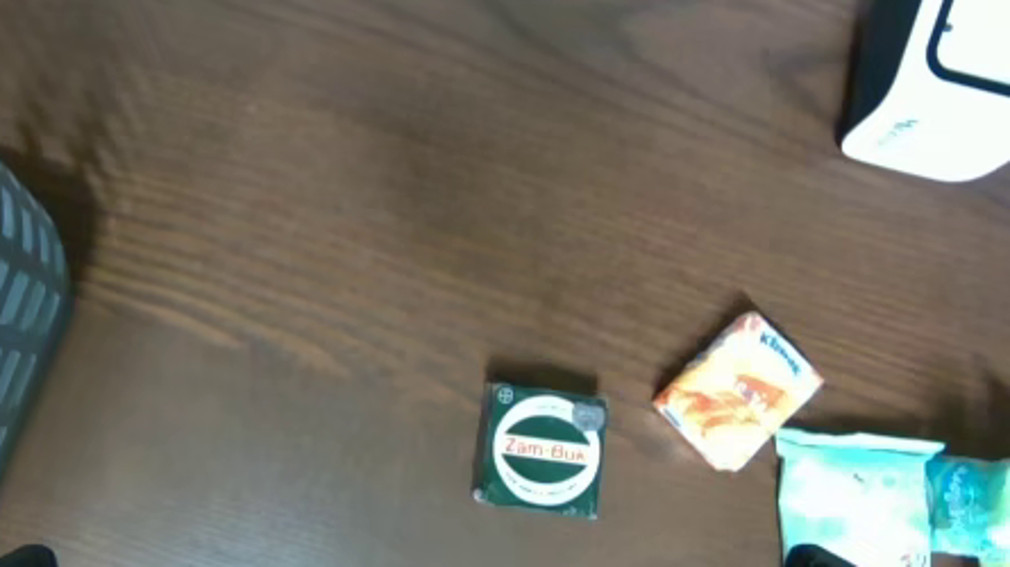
Query: Pushing the orange packet @ (747, 384) leftward: does that bring it nearer the image centre?
Result: Yes.
Query: With pixel x increasing to the right, is the image centre's x minus the orange packet @ (747, 384)'s x-coordinate negative or positive?
Result: Negative.
